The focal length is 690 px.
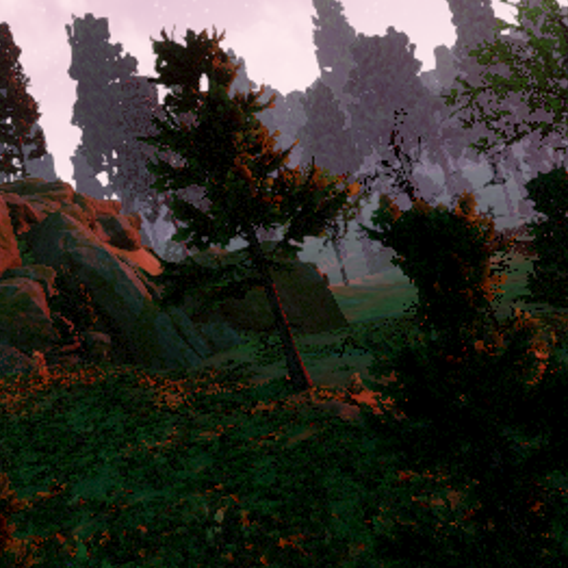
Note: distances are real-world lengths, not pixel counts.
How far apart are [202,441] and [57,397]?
16.3 feet

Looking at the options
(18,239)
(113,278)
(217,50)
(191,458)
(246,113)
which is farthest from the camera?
(18,239)

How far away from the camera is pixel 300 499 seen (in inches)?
619

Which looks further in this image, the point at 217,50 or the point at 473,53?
the point at 473,53

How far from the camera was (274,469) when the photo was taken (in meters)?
17.0

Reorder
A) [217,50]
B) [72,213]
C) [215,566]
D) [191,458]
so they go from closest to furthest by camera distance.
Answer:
[215,566] → [191,458] → [217,50] → [72,213]

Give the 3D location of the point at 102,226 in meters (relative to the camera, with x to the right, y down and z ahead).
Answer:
(-13.04, -4.04, 48.94)

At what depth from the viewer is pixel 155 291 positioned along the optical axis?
32.2 m

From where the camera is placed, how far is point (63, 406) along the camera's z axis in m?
19.6

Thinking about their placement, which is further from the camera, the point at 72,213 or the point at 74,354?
the point at 72,213

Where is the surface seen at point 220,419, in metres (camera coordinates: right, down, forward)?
(-1.84, 3.38, 19.47)

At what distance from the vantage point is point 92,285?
31127mm

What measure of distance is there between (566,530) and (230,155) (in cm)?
1333

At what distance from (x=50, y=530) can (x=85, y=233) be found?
2131 cm

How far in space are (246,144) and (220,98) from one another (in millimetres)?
1622

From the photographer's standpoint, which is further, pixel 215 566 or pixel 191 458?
pixel 191 458

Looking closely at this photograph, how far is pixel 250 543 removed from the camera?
46.4 ft

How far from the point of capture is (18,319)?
27403 millimetres

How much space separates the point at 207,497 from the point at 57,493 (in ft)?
10.3

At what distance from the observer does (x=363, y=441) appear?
1880cm

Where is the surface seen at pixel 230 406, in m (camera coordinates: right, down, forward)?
(-1.61, 3.16, 20.15)

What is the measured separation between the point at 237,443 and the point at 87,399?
16.3 feet

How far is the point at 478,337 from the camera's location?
9.04 meters
